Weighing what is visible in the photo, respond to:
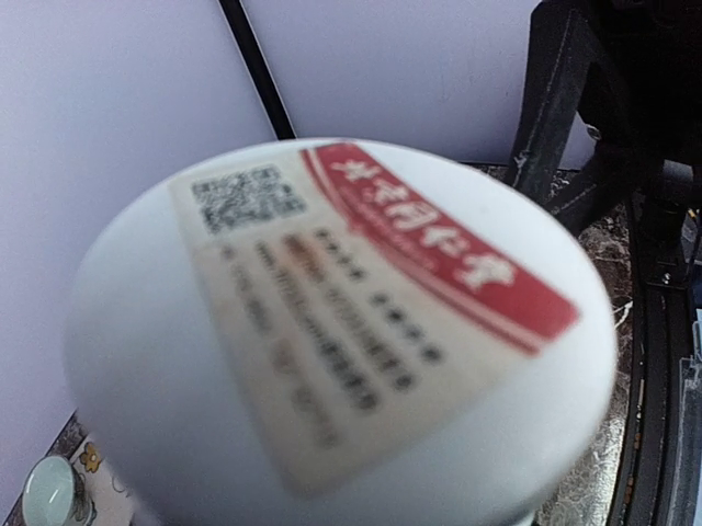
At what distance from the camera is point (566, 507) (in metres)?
0.237

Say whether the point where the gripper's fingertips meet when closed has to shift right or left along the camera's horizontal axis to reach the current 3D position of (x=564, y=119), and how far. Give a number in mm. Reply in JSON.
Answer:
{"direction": "right", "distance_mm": 56}

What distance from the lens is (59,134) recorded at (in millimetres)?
450

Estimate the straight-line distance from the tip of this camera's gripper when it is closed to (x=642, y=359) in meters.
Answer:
0.378

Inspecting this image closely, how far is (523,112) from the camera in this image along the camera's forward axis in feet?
0.280

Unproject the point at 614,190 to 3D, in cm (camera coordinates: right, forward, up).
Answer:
(8.5, 9.5, 2.3)

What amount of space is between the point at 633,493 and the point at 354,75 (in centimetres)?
79.2

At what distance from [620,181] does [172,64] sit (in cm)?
74.2

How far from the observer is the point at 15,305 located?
421mm

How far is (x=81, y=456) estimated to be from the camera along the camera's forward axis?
403mm

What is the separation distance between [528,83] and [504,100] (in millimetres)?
608

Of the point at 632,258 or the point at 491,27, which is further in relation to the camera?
the point at 491,27

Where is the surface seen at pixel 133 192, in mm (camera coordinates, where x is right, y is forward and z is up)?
(-367, 585, 127)

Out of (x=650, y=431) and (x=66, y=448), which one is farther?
(x=66, y=448)

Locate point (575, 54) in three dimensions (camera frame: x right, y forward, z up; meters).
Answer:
(0.062, 0.075, 0.056)

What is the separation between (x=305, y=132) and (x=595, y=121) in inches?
33.13

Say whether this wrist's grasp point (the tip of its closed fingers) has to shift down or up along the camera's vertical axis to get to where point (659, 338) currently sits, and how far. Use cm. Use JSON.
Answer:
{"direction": "down", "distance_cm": 2.6}

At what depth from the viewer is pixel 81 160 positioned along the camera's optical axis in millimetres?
492

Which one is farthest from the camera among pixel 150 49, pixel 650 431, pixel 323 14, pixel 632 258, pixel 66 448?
pixel 323 14

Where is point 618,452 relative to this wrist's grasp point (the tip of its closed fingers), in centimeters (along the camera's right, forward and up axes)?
(25.1, 15.8, -11.8)

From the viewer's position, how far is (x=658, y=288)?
340mm

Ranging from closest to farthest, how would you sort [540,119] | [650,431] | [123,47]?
[540,119], [650,431], [123,47]

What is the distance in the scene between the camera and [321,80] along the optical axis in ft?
2.440

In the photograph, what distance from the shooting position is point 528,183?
0.273ft

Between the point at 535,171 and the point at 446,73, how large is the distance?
63.0 cm

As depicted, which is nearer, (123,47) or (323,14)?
(123,47)

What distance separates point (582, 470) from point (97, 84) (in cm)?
82.1
